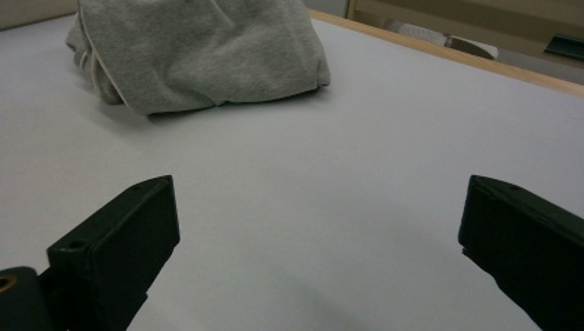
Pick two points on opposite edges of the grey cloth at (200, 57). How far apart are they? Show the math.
True size ≈ 22.4 cm
Opposite edges: (75, 57), (324, 57)
Size in pixels = 324 - 75 = 249 px
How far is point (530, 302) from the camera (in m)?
0.06
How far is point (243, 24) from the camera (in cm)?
24.6
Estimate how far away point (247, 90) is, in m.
0.25
